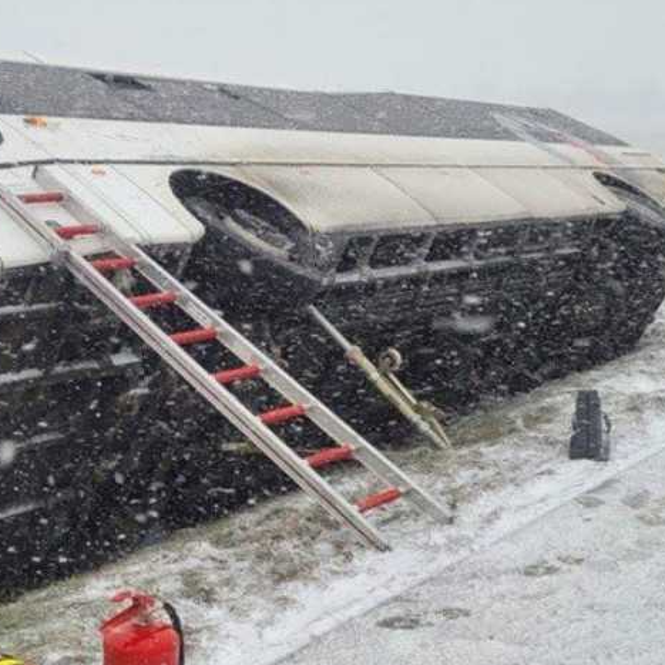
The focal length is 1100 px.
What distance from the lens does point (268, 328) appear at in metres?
5.72

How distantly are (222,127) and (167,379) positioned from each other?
207cm

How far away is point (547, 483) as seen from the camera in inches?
222

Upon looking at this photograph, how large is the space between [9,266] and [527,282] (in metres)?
4.25

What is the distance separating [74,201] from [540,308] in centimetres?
427

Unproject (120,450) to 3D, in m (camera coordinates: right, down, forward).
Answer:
(-1.02, 0.57, 5.26)

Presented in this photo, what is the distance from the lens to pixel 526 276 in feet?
24.7

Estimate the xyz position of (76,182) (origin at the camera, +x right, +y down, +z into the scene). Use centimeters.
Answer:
(-121, -70, 515)

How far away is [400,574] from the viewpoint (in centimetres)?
450

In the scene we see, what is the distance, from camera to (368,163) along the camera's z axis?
6881 millimetres

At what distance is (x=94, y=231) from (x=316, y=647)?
2057 millimetres

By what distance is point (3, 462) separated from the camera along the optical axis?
15.5 feet

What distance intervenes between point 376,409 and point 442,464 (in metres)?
1.05

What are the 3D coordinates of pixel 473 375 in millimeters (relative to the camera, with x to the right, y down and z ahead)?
(1026, 311, 8031)

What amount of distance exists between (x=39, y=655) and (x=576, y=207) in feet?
16.8

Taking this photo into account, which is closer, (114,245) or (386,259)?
(114,245)

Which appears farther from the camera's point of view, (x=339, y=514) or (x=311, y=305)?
(x=311, y=305)

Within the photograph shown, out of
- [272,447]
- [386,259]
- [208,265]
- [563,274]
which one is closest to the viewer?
[272,447]

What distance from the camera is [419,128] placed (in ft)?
27.0

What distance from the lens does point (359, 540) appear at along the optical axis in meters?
4.87

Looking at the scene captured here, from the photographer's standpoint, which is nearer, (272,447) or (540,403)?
(272,447)

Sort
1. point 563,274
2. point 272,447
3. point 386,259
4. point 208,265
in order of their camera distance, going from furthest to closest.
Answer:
point 563,274, point 386,259, point 208,265, point 272,447

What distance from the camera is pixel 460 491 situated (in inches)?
217
